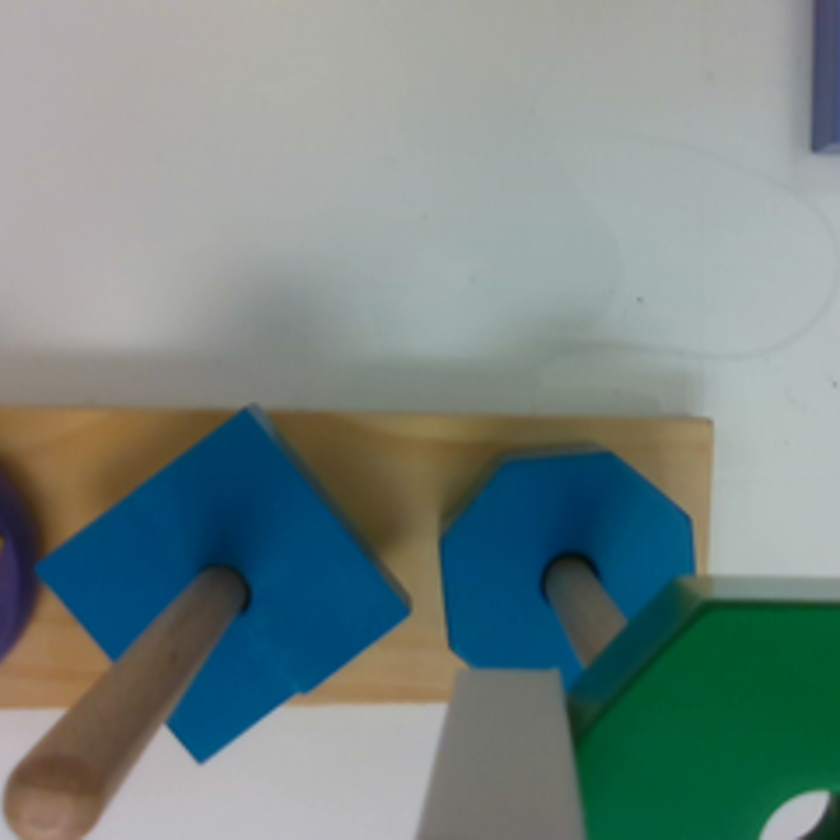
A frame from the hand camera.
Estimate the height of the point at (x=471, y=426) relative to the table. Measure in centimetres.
1.8
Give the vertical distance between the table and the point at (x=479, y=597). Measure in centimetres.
4.7
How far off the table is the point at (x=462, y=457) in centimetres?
1.8
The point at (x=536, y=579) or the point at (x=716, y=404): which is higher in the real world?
point at (x=536, y=579)
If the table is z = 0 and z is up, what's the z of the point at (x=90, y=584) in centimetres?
5.2
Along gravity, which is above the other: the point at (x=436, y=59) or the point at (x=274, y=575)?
point at (x=274, y=575)
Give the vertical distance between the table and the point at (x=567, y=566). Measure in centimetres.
5.4
